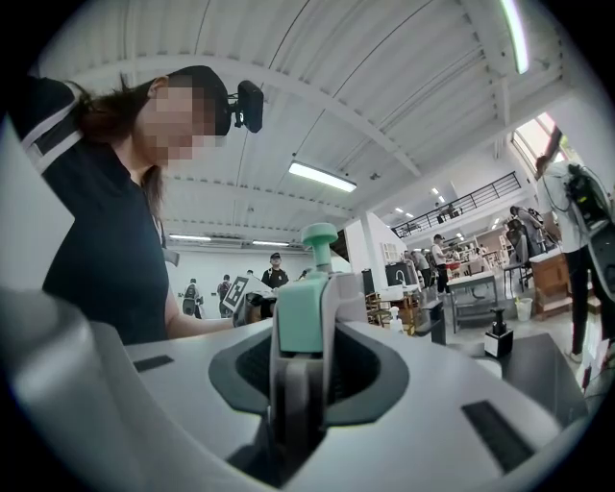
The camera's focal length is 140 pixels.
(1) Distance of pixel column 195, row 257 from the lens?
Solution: Approx. 4.19 m
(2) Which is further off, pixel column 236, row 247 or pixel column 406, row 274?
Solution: Pixel column 236, row 247
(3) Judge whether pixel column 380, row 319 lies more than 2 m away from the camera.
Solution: Yes
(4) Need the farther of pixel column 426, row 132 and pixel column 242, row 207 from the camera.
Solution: Pixel column 242, row 207
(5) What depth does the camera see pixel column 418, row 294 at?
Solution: Approx. 2.36 m
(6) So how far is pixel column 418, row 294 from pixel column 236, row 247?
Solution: Approx. 5.35 m
